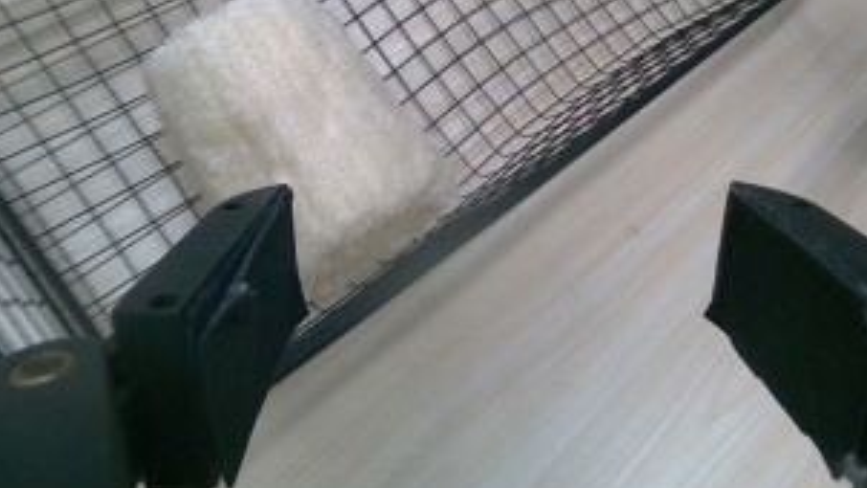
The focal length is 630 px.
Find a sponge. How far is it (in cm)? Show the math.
Location: (279, 110)
Endpoints: (196, 20), (385, 258)
Apparent size = sqrt((385 - 196)**2 + (258 - 20)**2) = 304 px
Actual size ~ 8.2 cm
Depth = focal length * actual size / apparent size = 630 * 8.2 / 304 = 17.0 cm
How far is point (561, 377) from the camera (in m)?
0.24
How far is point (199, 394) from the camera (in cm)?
6.6
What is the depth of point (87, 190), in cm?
19.5
